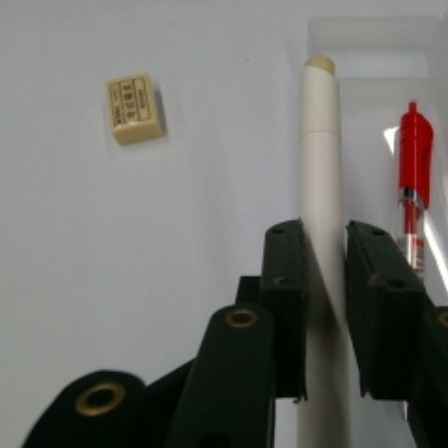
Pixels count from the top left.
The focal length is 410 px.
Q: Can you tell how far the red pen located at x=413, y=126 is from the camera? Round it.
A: 0.20 meters
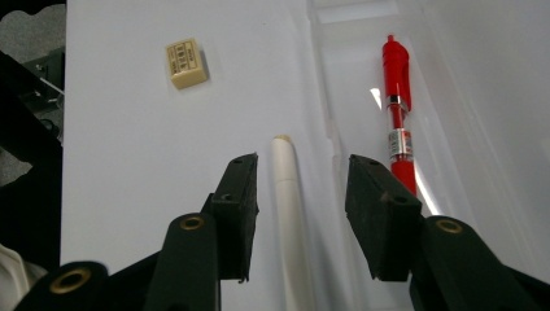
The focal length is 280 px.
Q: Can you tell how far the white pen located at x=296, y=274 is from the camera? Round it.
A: 0.14 meters
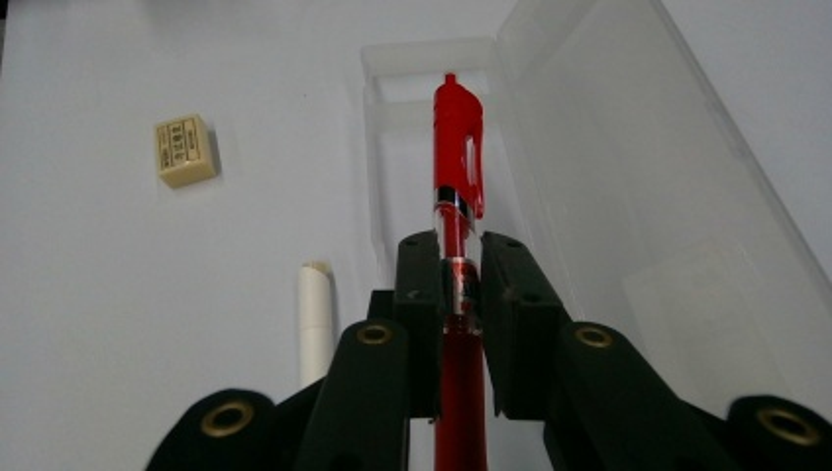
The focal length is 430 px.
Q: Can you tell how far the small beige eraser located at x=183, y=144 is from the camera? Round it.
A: 0.20 meters
